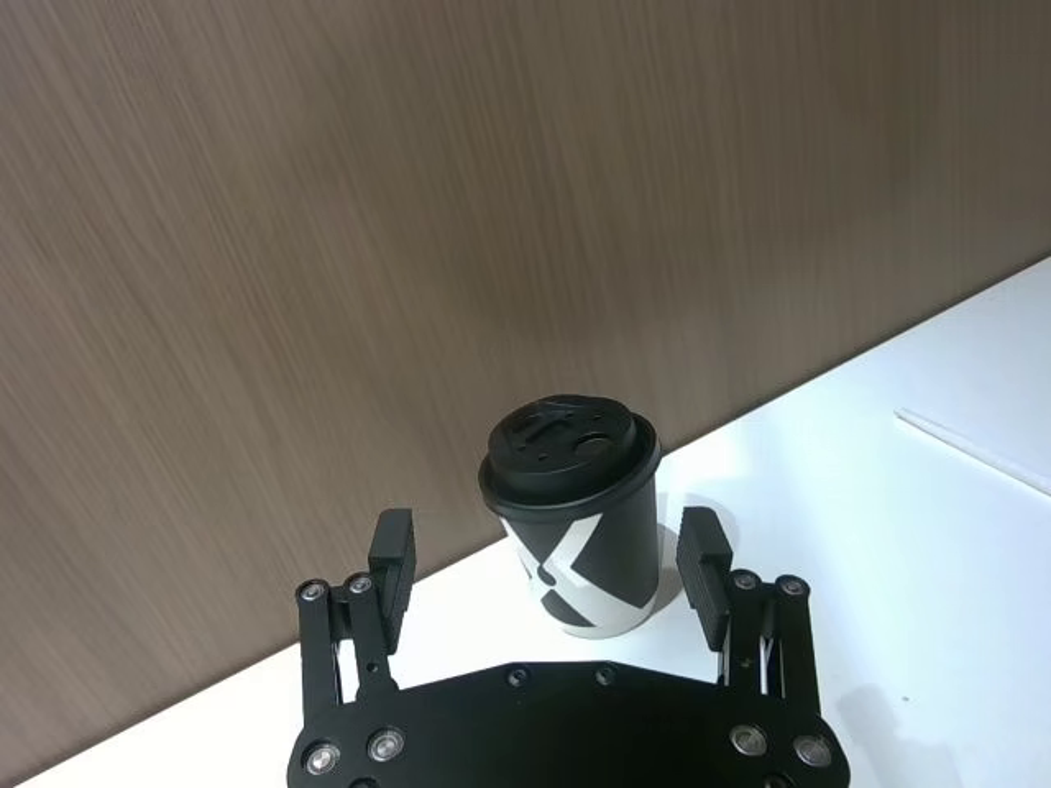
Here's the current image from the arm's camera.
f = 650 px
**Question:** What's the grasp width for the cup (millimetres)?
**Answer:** 77

